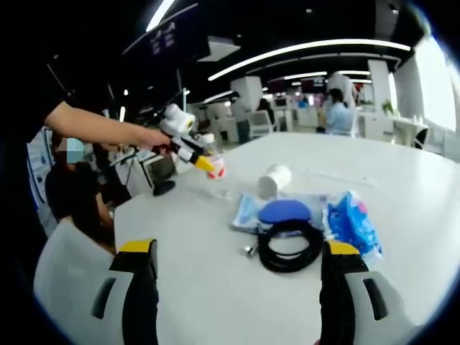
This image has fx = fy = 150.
How long is the white roll at x=274, y=180 physically?
1: 10.2 cm
2: 15.1 cm
3: 22.3 cm
-> 1
Distance from the white roll at x=274, y=180 to the blue pouch at x=284, y=211?
1: 3.3 cm
2: 7.3 cm
-> 2
Which has the lower depth value, the blue packet at x=348, y=223 or the white roll at x=274, y=180?
1: the blue packet
2: the white roll
-> 1
